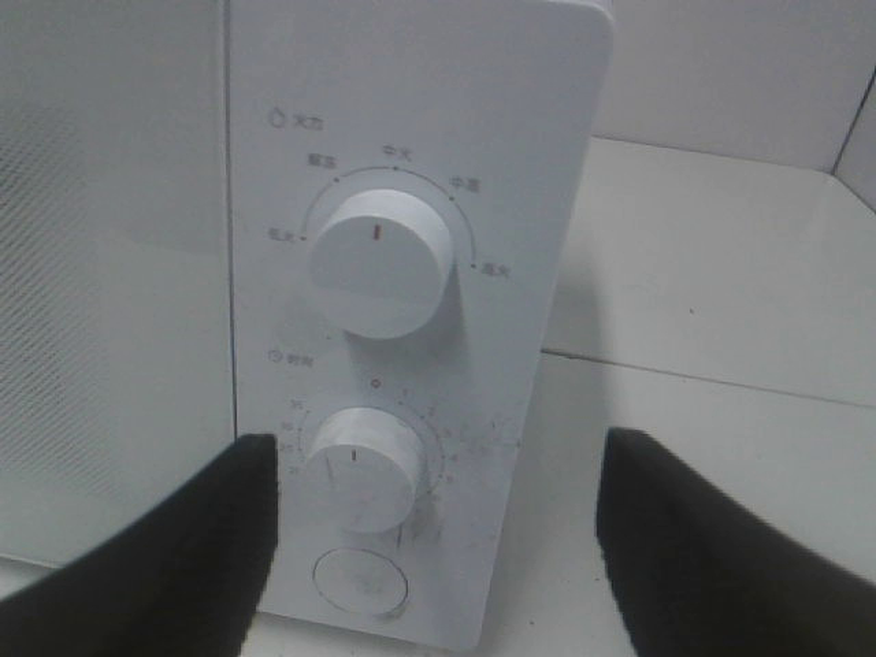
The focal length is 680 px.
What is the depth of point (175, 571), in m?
0.076
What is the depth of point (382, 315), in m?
0.179
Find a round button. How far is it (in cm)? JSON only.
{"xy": [359, 582], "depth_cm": 25.4}
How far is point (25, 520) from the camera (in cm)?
26.6
